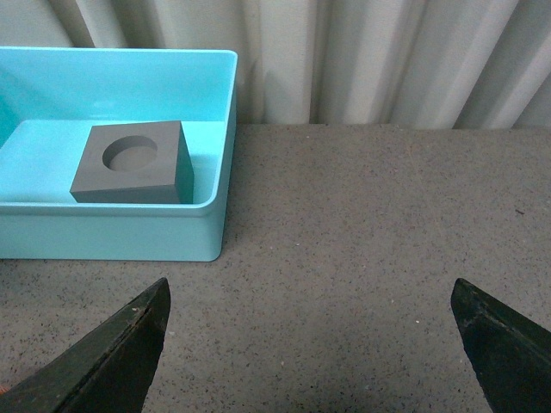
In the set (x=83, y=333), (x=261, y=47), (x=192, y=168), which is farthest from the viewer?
(x=261, y=47)

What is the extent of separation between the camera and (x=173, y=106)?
0.46 metres

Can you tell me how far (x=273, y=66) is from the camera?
1.424 feet

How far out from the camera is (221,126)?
0.47m

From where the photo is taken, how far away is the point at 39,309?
0.31 meters

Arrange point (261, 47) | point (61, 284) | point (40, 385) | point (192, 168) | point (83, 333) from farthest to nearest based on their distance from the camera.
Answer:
point (261, 47) → point (192, 168) → point (61, 284) → point (83, 333) → point (40, 385)

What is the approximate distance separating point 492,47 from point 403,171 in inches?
7.15

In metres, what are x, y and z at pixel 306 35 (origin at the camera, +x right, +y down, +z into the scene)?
(0.034, -0.200, 0.388)

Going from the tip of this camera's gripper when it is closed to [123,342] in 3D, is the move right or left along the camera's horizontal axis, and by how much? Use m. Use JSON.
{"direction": "left", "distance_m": 0.041}

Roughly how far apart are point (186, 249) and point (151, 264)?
52 mm

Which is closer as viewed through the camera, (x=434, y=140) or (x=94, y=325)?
(x=94, y=325)

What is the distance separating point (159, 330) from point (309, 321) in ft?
0.77

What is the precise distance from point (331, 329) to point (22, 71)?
0.47 meters

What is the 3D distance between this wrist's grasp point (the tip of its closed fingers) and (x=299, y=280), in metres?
0.23

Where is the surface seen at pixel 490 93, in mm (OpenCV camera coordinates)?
(310, -170, 492)

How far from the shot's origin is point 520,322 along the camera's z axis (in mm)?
79

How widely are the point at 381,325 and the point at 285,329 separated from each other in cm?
8.6

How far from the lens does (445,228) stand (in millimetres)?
373

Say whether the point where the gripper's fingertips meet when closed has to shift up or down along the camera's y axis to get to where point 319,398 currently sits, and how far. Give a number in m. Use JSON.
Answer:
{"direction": "down", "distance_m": 0.126}

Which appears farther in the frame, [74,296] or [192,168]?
[192,168]

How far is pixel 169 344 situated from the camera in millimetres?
292

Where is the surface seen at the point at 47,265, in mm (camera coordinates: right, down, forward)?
(-227, 54, 337)

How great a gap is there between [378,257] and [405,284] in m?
0.04

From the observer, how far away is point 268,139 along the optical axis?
0.46 metres

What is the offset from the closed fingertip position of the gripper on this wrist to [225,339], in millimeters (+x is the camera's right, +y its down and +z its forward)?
(-51, 89, 195)

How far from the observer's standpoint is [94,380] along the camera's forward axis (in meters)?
0.07
